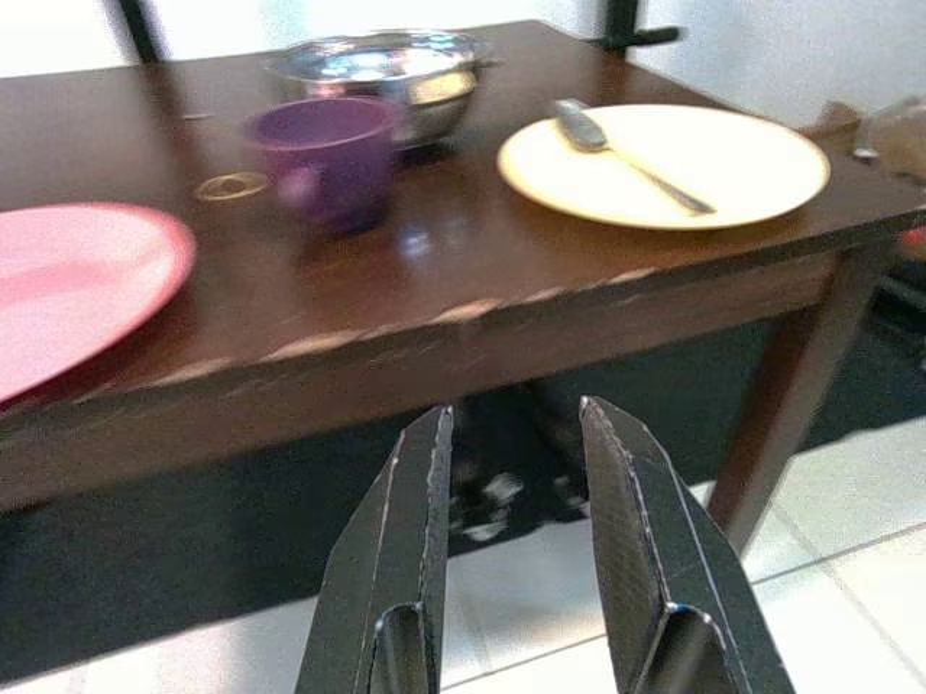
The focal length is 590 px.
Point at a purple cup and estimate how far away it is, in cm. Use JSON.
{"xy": [326, 151], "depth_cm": 34.3}
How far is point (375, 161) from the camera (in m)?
0.370
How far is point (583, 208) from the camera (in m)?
0.387
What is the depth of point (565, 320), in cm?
35.1
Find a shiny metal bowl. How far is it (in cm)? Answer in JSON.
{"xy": [420, 78], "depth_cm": 43.1}
